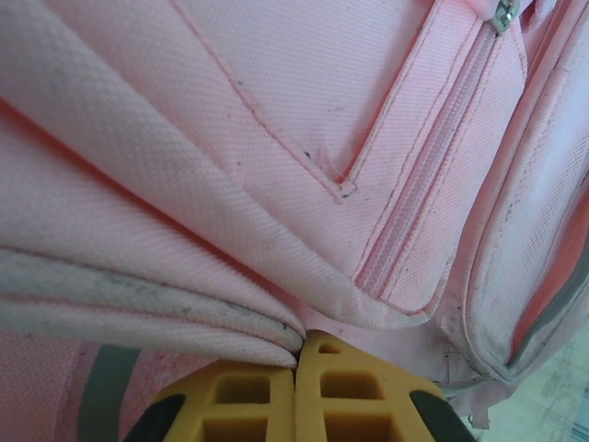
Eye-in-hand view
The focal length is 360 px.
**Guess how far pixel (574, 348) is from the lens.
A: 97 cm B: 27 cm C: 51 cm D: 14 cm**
C

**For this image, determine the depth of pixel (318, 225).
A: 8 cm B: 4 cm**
A

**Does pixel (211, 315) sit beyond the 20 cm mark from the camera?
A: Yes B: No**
B

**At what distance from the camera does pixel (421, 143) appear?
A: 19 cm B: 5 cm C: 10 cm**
C

